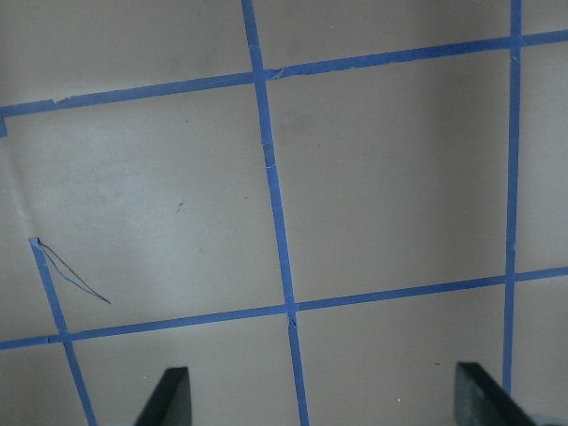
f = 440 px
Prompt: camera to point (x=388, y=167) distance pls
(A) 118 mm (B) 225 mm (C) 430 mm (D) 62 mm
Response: C

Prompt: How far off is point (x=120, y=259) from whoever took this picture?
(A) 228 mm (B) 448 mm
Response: B

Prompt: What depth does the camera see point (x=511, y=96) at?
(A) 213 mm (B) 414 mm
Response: B

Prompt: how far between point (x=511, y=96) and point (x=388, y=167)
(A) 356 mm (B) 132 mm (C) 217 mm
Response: B

